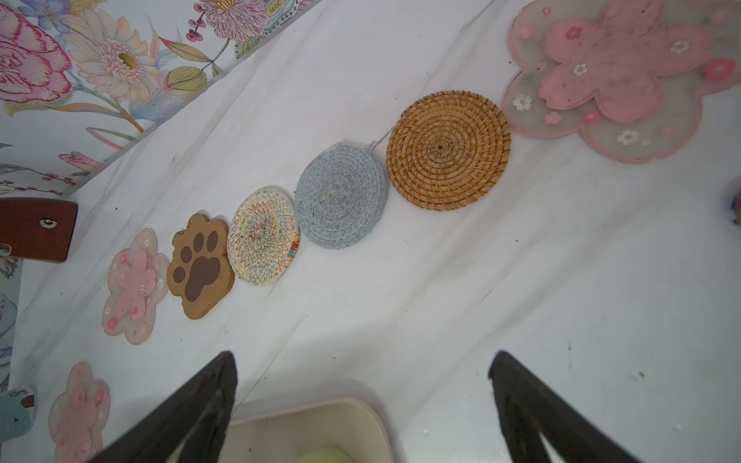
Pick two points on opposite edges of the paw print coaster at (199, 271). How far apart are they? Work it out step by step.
Physical span ≈ 12.5 cm
Opposite edges: (192, 216), (205, 313)
Span in the image = √((205 − 192)² + (313 − 216)²) = 98 px
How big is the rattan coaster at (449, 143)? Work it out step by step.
Physical span ≈ 10.6 cm
Opposite edges: (387, 150), (509, 150)
Span in the image = 509 − 387 = 122 px
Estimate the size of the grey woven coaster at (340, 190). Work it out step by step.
Physical span ≈ 10.2 cm
Opposite edges: (328, 247), (352, 146)
Span in the image = √((352 − 328)² + (247 − 146)²) = 104 px
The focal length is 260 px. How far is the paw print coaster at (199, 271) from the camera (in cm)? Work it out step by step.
Depth = focal length × physical span ÷ span in the image = 260 × 12.5 ÷ 98 = 33.2 cm
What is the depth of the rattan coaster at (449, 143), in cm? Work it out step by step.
Depth = focal length × physical span ÷ span in the image = 260 × 10.6 ÷ 122 = 22.6 cm
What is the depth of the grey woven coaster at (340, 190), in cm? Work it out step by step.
Depth = focal length × physical span ÷ span in the image = 260 × 10.2 ÷ 104 = 25.5 cm
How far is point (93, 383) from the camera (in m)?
0.389
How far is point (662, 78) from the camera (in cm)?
18.4
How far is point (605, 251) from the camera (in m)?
0.182
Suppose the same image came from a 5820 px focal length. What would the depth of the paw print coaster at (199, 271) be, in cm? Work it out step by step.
Depth = focal length × physical span ÷ span in the image = 5820 × 12.5 ÷ 98 = 742.3 cm
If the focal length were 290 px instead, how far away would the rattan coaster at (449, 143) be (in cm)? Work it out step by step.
Depth = focal length × physical span ÷ span in the image = 290 × 10.6 ÷ 122 = 25.2 cm
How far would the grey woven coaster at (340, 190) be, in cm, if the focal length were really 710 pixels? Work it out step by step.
Depth = focal length × physical span ÷ span in the image = 710 × 10.2 ÷ 104 = 69.6 cm
